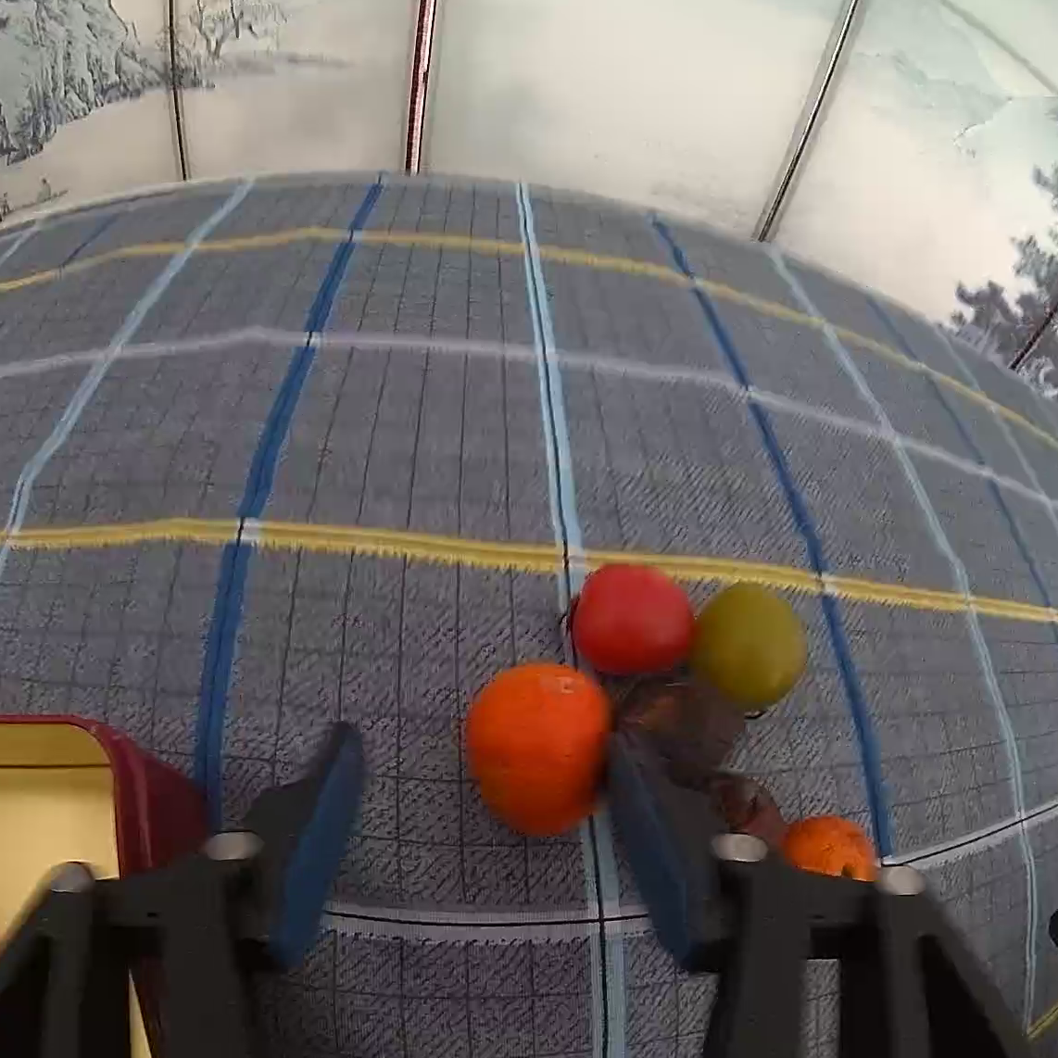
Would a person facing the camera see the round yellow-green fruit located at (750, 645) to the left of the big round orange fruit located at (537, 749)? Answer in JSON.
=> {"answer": "yes"}
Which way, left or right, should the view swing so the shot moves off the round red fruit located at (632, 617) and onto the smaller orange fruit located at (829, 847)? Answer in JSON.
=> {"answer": "right"}
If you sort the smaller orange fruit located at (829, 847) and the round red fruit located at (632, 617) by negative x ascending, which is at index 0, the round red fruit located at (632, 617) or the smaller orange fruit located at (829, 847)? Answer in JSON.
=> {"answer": "the smaller orange fruit"}
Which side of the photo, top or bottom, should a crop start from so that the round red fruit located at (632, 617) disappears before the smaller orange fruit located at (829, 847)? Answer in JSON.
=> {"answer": "top"}
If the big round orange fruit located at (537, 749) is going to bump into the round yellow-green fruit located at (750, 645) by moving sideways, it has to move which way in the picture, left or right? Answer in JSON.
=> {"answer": "right"}
